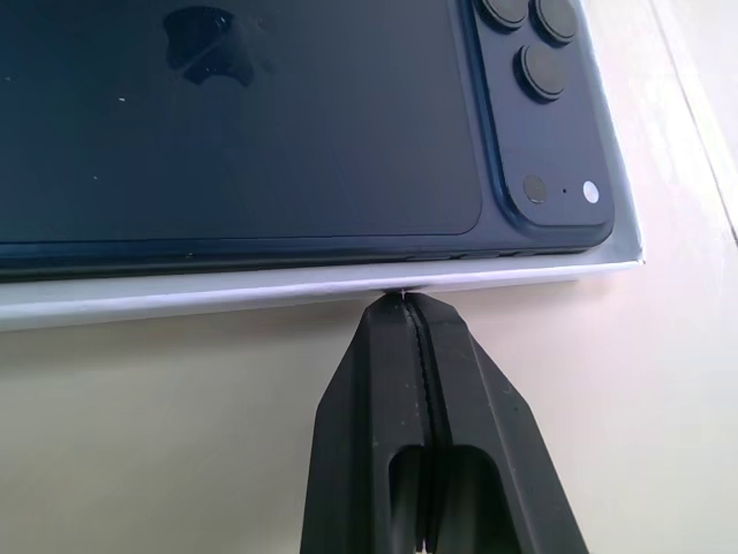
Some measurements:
The camera sees point (462, 141) at a depth of 10.1cm.
The vector from point (438, 44) to point (401, 391) has a length of 8.1cm.
Point (262, 270) has a depth from the camera of 8.1cm.
Of point (476, 271) and point (96, 141), the one in front from the camera's view is point (96, 141).
